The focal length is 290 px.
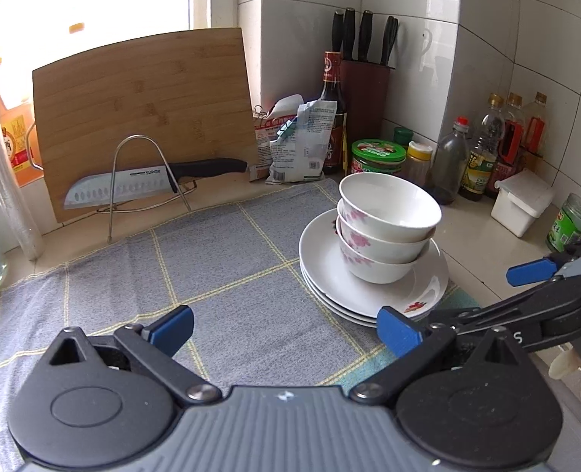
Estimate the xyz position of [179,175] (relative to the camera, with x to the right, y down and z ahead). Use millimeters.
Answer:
(-164, -90, 393)

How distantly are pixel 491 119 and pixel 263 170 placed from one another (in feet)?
1.553

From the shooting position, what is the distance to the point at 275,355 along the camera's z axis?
0.855ft

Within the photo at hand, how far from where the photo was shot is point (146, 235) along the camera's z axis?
0.389 metres

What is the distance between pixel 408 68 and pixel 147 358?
608 mm

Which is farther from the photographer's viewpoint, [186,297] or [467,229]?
[467,229]

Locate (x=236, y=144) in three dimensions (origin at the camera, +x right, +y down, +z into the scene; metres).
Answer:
(-0.088, -0.149, 0.440)

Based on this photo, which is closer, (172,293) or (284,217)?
(172,293)

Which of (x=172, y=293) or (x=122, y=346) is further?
(x=172, y=293)

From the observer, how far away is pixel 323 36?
1.571 ft

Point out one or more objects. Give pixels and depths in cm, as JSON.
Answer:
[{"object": "dark sauce bottle", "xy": [336, 147], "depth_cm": 51.3}, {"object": "knife block", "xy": [365, 111], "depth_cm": 51.7}, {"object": "green-lidded jar", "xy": [378, 157], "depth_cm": 45.3}, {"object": "bamboo cutting board", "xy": [144, 115], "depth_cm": 35.0}, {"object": "white box", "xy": [521, 202], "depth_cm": 39.1}, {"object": "grey checked mat", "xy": [220, 275], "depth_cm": 34.0}]

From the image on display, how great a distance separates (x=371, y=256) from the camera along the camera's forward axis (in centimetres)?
26.7

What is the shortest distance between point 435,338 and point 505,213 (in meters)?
0.522

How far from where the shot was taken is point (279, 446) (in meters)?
0.040

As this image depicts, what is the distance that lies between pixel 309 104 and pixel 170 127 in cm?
23.4

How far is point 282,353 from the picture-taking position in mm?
263

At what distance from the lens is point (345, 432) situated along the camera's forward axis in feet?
0.141

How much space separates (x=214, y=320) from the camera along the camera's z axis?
288 mm
